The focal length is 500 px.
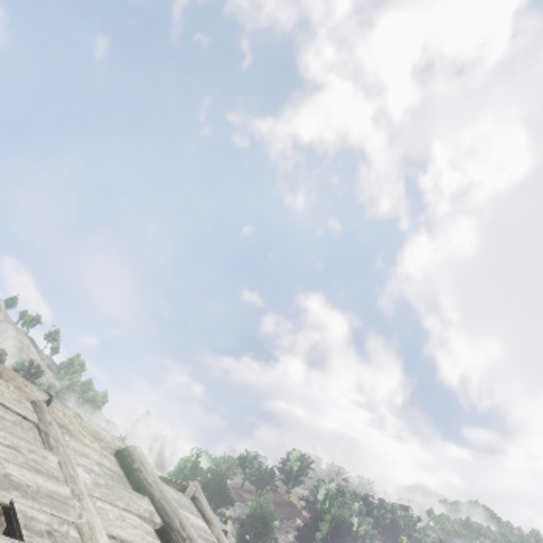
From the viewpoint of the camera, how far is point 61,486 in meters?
6.03

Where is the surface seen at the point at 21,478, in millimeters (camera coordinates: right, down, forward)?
(-2751, 2274, 5485)

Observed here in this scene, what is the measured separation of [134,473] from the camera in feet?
27.3

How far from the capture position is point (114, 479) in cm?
776

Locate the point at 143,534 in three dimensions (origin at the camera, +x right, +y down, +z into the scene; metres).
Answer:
(-1.74, 3.59, 6.84)

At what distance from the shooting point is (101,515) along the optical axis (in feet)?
20.6

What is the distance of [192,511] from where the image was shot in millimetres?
9836

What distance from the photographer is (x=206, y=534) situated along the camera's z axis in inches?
370

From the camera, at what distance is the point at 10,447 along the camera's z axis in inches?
229

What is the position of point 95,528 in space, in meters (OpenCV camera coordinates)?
(-2.02, 2.95, 5.76)

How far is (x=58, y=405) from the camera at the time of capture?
764cm

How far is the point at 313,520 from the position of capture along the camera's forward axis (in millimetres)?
47131

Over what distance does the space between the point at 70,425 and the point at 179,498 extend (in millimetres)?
3168
